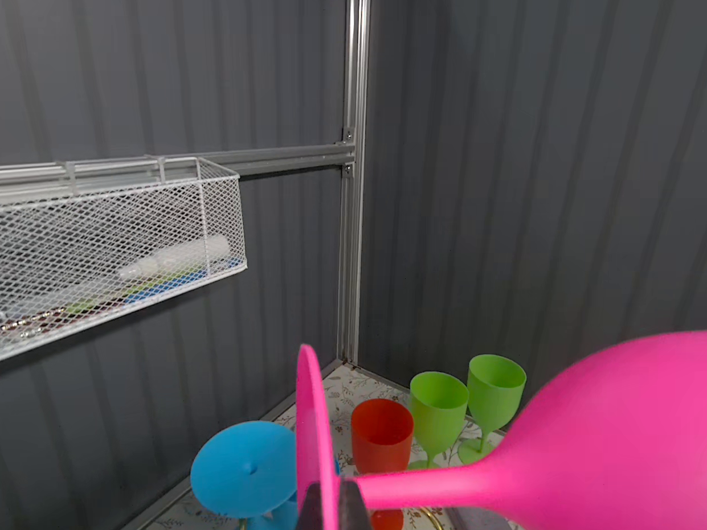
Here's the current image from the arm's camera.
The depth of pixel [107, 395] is 48cm.
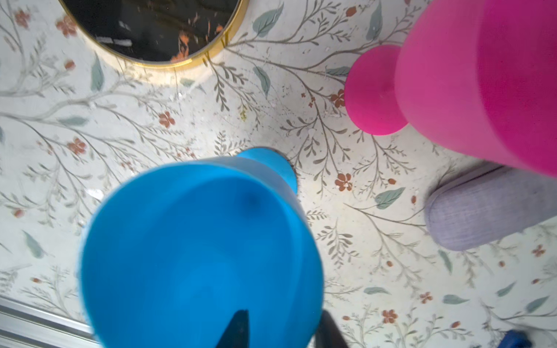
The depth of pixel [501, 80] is 8cm.
